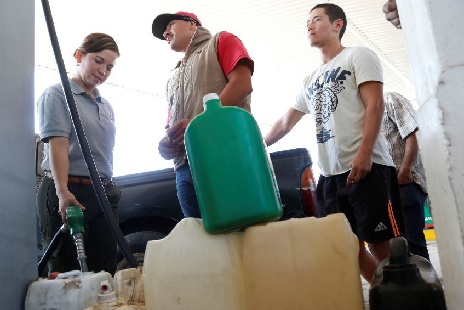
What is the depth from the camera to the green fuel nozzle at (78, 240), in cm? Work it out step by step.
Edges: (73, 206), (83, 272)
Physical span across the line of sight: about 25.5 cm
Span in pixels = sqrt((83 - 73)^2 + (272 - 206)^2) = 67 px
Focal length: about 370 px
Depth = focal length * physical span / span in pixels = 370 * 25.5 / 67 = 140.8 cm
